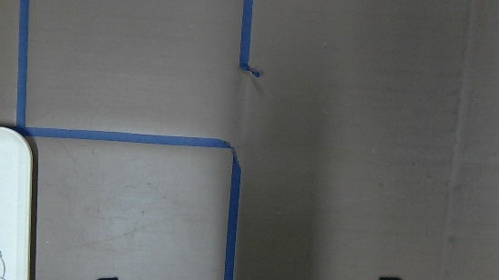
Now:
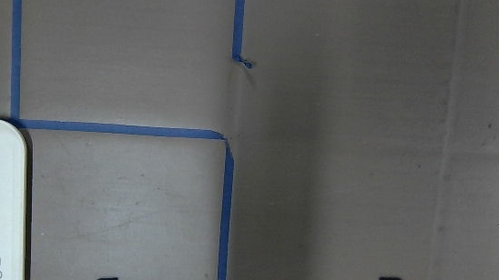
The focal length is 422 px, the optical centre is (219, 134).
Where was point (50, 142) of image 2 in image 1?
[56, 150]
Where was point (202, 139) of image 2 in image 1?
[209, 148]
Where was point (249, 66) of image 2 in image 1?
[257, 75]
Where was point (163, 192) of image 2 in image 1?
[169, 201]
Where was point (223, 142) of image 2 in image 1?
[230, 150]
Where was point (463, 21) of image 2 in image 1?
[473, 30]
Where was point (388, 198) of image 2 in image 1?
[397, 208]
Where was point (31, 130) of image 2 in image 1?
[37, 138]
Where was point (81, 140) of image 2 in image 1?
[87, 148]
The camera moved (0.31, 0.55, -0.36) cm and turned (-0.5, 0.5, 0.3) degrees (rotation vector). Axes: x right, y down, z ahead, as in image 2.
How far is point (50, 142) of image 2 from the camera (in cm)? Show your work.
In image 1: (56, 150)
Lens distortion: small
Corrected for the turn = (56, 150) rotated by (0.5, -0.5, -0.3) degrees = (52, 147)
Disparity in y = 147 − 142 = 5 px, too small to triangulate
Depth by eye ≈ 47.3 cm
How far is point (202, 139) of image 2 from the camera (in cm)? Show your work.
In image 1: (209, 148)
Lens distortion: small
Corrected for the turn = (209, 148) rotated by (0.5, -0.5, -0.3) degrees = (205, 144)
Disparity in y = 144 − 139 = 5 px, too small to triangulate
Depth by eye ≈ 47.3 cm
